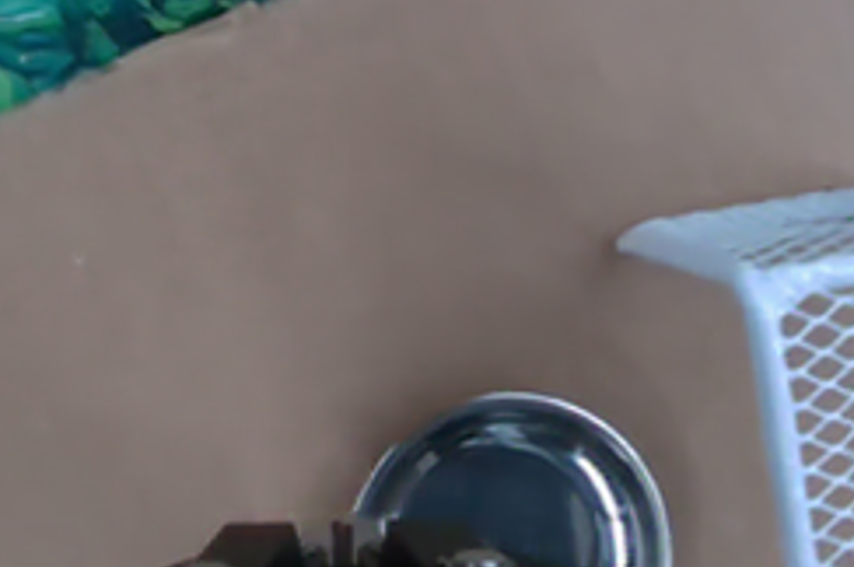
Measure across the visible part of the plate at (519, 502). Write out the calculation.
Actual size: about 5.2 cm
Edges: (405, 443), (663, 510)
Apparent size = sqrt((663 - 405)^2 + (510 - 443)^2) = 267 px
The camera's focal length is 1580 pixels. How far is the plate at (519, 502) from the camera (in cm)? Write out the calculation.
Distance = focal length * actual size / apparent size = 1580 * 5.2 / 267 = 30.8 cm
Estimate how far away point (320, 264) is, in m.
0.297
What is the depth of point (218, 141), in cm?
29.4
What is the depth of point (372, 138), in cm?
29.8
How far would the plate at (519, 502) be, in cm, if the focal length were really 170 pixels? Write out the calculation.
Distance = focal length * actual size / apparent size = 170 * 5.2 / 267 = 3.3 cm
